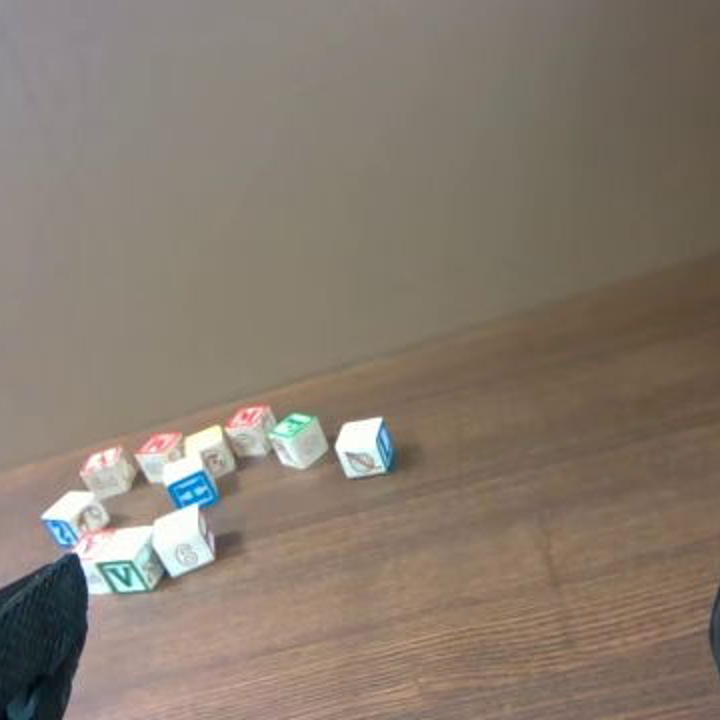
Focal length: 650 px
Q: To tow the blue-lettered cube at (75,517) toward the nearer side edge of the picture, do you pull it left?
A: yes
Q: With col = 1 - int(2 * x / width), which index would the blue-lettered cube at (75,517) get, column 1 or column 0?
A: column 1
Q: Turning the camera which way, left or right, would succeed in moving the pale cream cube at (181,533) toward the centre of the frame?
A: left
Q: If someone named the wrong side of the blue-faced cube at (363,447) for the pale cream cube at (181,533) from the camera's view, which side would a correction say: right or left?
A: left
